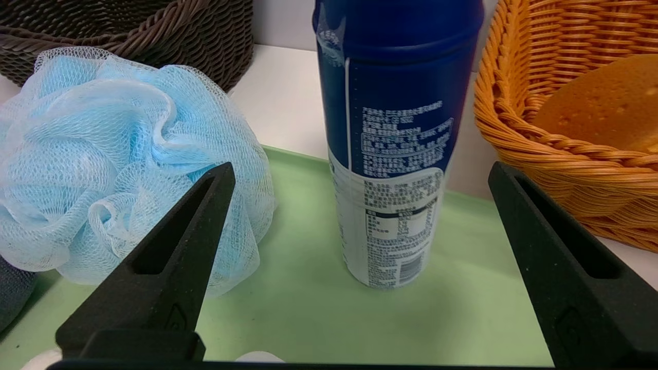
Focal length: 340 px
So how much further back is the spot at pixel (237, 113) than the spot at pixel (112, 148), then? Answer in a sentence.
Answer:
From the viewpoint, the spot at pixel (237, 113) is farther than the spot at pixel (112, 148) by approximately 4.2 cm.
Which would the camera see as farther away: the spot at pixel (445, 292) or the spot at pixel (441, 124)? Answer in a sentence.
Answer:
Of the spot at pixel (445, 292) and the spot at pixel (441, 124), the more remote from the camera is the spot at pixel (445, 292).
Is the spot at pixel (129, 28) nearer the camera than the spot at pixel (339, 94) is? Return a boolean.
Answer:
false
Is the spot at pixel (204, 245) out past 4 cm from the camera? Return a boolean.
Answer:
true
